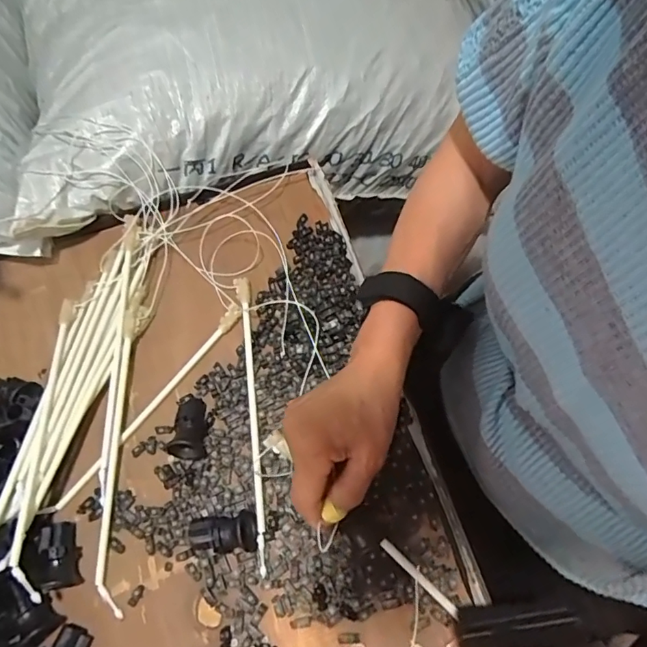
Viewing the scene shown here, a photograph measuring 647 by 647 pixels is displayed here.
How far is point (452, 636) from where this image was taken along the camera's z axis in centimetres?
35.2

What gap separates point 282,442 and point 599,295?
0.236 m

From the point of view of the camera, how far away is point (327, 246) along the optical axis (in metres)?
0.484

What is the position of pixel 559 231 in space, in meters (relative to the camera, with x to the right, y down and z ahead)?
(0.115, -0.045, 0.246)

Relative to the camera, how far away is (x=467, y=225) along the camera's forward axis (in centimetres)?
38.6

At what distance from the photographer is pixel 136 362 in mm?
451

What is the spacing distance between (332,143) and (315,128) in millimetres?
29

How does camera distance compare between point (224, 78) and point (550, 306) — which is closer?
point (550, 306)

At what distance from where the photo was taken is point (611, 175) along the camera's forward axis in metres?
0.217

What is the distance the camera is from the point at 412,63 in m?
0.599

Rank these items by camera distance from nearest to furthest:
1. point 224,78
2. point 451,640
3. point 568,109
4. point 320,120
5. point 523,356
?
point 568,109 < point 523,356 < point 451,640 < point 224,78 < point 320,120

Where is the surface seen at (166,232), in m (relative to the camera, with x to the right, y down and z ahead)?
(-0.148, -0.086, 0.475)

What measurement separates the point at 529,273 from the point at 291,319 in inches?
9.29

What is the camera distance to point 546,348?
0.902 feet

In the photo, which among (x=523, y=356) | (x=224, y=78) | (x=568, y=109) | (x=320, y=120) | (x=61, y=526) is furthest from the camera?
(x=320, y=120)

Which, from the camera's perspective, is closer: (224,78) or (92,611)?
(92,611)

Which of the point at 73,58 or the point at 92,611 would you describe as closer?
the point at 92,611

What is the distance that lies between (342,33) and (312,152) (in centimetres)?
13.1

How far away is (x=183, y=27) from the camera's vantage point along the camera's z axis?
0.498 meters

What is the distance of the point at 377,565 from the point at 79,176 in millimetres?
422

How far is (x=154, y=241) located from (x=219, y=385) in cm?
15.3

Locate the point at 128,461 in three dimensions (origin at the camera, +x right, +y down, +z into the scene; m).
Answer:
(-0.163, 0.116, 0.421)

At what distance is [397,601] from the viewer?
0.365 meters
